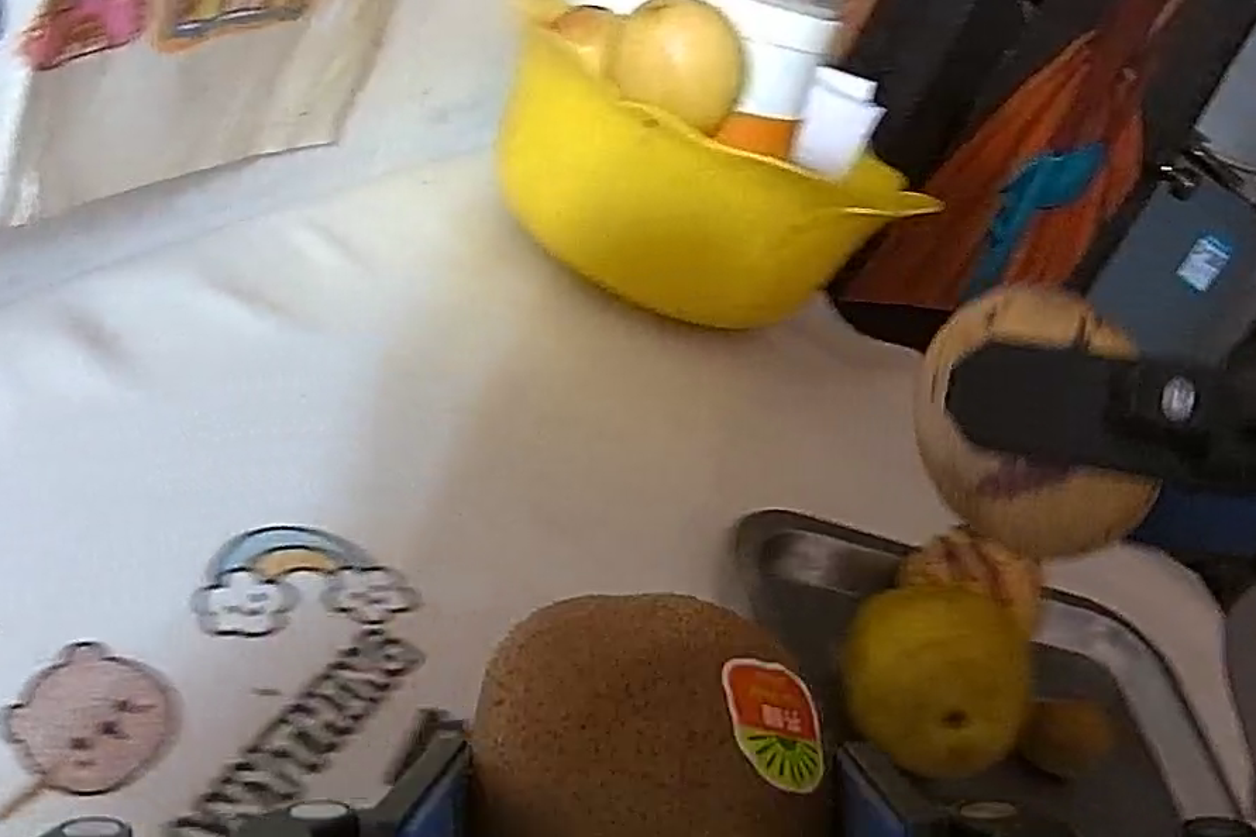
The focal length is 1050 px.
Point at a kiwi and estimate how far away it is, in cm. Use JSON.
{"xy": [630, 829], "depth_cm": 12.5}
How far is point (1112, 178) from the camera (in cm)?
120.4
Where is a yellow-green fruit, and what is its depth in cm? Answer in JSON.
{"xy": [936, 664], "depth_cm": 27.8}
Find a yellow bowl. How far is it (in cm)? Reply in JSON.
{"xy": [694, 231], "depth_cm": 42.2}
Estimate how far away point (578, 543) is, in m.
0.322
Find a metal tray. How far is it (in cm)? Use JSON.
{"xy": [802, 568], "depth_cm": 36.1}
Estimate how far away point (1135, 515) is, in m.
0.169
